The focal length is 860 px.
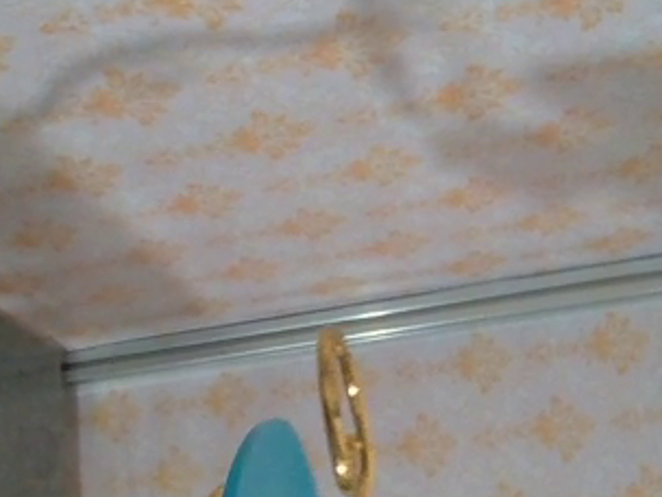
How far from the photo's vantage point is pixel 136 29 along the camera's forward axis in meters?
0.42

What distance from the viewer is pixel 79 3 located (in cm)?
39.4

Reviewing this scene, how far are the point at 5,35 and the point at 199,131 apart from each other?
0.454 ft

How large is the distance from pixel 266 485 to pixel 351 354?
29.08 inches

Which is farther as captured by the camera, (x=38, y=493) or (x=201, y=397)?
(x=201, y=397)

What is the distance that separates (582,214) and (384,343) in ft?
0.76

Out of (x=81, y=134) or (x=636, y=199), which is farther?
(x=636, y=199)

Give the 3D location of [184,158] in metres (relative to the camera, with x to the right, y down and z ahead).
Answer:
(-0.094, -0.057, 0.543)

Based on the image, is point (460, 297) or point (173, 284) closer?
point (173, 284)

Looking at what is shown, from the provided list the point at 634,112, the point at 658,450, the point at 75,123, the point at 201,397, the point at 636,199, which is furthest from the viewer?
the point at 201,397

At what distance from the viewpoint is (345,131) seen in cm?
54.1

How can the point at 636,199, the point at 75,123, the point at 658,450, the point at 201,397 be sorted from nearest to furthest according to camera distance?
1. the point at 75,123
2. the point at 636,199
3. the point at 658,450
4. the point at 201,397

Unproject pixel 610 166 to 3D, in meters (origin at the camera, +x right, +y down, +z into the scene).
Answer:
(0.196, -0.056, 0.642)

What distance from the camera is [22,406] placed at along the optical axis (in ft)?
2.40

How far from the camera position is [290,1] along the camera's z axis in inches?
16.53

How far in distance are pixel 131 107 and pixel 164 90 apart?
0.03 m

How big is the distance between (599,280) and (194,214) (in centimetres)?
40.2

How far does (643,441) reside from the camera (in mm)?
786

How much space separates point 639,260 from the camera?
818mm

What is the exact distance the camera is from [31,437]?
0.73 metres

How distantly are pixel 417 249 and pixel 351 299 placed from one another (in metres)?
0.12

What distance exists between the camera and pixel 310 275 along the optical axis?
76.7 cm

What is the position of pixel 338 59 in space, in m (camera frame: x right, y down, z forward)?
(0.003, -0.100, 0.471)
